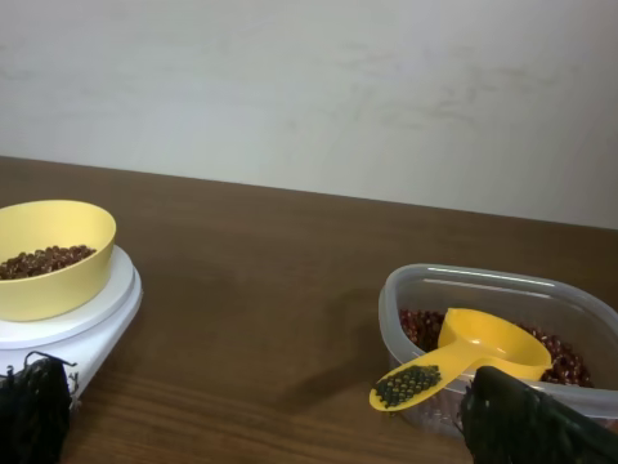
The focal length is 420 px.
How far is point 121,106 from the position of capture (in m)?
0.60

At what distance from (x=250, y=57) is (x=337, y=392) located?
43.7 centimetres

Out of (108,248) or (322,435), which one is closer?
(322,435)

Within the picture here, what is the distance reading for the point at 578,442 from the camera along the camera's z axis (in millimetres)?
67

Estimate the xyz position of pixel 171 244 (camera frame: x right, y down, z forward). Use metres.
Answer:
(-0.158, 0.014, 0.468)

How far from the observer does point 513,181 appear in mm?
595

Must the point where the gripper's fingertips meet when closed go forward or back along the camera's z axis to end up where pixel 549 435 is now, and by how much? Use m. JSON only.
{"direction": "back", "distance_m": 0.022}

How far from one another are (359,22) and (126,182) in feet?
1.29

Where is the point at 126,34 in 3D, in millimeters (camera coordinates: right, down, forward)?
(-251, -272, 552)

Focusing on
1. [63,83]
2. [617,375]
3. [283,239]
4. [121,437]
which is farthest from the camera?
[63,83]

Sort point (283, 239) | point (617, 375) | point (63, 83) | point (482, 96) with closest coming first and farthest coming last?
point (617, 375), point (283, 239), point (482, 96), point (63, 83)

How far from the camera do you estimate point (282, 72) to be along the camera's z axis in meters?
0.56

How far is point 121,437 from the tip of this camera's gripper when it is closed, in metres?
0.22

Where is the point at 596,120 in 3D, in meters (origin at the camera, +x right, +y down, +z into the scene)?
(0.357, -0.139, 0.551)

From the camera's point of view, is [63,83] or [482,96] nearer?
[482,96]

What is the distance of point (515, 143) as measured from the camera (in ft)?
1.88

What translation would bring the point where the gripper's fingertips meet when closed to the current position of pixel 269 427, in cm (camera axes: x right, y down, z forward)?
(-1.8, 9.7, 18.5)

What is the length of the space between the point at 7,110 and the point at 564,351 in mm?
783

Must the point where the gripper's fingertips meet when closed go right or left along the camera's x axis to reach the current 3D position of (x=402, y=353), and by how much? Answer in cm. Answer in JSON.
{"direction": "right", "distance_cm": 6.4}

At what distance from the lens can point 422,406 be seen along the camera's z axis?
280 millimetres

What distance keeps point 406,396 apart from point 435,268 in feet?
0.48

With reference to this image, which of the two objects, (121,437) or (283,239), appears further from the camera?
(283,239)

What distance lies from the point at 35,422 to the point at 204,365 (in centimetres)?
25.2

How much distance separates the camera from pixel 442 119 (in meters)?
0.57

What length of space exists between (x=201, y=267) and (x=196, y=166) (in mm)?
247

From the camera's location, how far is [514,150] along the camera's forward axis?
0.58m

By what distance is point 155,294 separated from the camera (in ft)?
1.27
